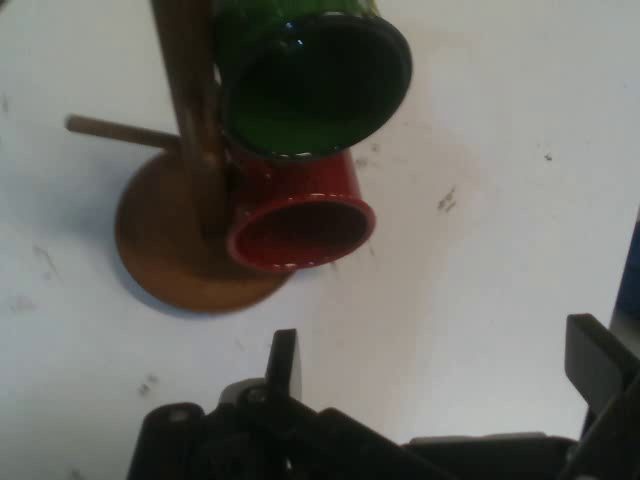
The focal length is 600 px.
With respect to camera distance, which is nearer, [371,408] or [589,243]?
[371,408]

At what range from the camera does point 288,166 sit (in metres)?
0.366

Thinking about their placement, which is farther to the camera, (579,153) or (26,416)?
(579,153)

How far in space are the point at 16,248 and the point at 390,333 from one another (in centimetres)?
29.4

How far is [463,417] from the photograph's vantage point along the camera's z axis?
1.474 feet

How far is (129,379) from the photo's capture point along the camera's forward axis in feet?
1.437

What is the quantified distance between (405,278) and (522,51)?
0.265 meters

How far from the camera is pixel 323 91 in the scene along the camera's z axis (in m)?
0.315

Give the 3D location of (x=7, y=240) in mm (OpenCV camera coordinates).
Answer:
(-241, 1, 470)

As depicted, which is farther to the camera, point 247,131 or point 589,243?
point 589,243

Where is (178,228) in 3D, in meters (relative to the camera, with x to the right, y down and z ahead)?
(-0.109, -0.008, 0.463)

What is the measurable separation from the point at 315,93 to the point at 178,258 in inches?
7.75

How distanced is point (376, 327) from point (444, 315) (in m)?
0.056

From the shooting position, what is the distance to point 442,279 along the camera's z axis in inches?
19.24

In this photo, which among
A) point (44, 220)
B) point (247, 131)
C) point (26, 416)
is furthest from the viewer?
point (44, 220)

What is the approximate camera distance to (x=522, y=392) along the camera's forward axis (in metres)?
0.461

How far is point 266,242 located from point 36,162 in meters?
0.213

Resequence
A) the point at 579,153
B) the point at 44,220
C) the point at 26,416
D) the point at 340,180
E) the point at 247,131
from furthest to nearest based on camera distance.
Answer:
the point at 579,153
the point at 44,220
the point at 26,416
the point at 340,180
the point at 247,131

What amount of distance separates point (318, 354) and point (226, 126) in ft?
0.763

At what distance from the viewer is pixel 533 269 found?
0.499 metres

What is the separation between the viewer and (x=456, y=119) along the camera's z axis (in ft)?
1.800

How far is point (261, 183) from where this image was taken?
0.364m

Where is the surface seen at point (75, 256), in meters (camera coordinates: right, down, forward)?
(-0.189, 0.013, 0.470)
